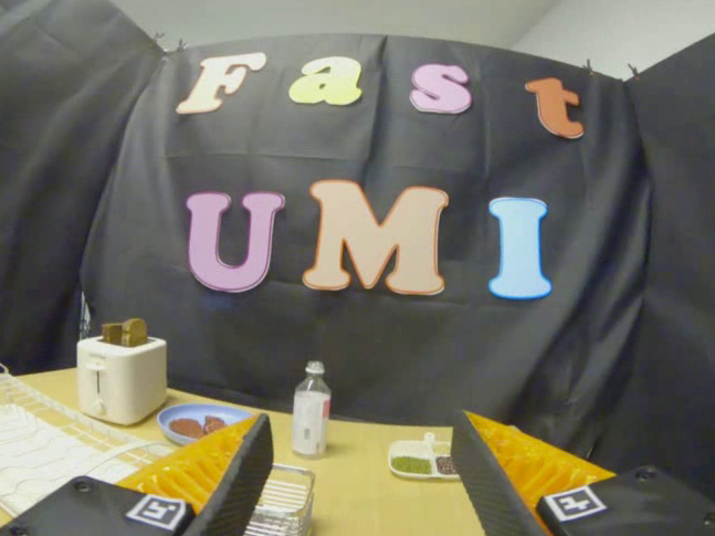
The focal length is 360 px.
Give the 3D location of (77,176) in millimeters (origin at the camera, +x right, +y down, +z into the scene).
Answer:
(-880, -337, 850)

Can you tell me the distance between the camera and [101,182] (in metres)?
0.950

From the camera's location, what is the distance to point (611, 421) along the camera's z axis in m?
0.712

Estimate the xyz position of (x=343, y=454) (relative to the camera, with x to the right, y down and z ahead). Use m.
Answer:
(-0.027, 0.364, 0.541)

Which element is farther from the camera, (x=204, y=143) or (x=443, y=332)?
(x=204, y=143)

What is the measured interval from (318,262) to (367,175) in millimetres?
307

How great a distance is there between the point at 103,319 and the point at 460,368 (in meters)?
1.050

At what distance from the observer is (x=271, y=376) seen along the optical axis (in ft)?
2.953

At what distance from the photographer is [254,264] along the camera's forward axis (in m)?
0.945

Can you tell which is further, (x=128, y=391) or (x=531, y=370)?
(x=531, y=370)

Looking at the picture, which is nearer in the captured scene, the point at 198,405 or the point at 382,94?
the point at 198,405

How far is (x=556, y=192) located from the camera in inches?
34.79

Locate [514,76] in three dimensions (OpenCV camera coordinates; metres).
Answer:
(0.532, -0.761, 0.996)

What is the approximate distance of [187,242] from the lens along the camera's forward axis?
3.213 ft

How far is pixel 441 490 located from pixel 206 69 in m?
1.550

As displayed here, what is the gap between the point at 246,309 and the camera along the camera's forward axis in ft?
3.053

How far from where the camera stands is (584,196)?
863 mm

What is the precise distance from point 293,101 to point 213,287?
28.04 inches

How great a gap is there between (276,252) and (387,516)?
30.07 inches

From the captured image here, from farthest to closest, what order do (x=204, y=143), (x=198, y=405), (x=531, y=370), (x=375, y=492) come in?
(x=204, y=143) → (x=531, y=370) → (x=198, y=405) → (x=375, y=492)

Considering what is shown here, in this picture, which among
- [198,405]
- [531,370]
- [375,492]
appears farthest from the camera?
[531,370]

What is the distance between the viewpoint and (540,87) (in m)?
0.973

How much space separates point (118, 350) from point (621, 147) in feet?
4.643
